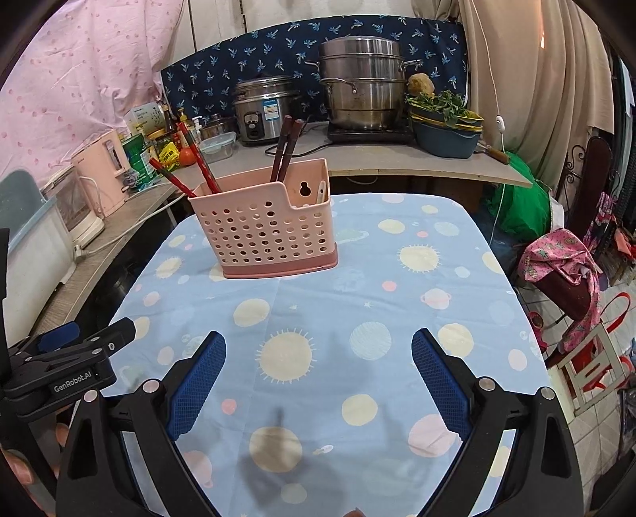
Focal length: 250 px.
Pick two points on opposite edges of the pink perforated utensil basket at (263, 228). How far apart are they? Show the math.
Real size ≈ 16.0 cm
Edges: (255, 169), (274, 276)
Size in the image = √((274 − 255)² + (276 − 169)²) = 109 px
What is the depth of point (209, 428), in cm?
20.7
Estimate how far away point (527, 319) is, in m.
0.246
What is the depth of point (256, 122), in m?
0.735
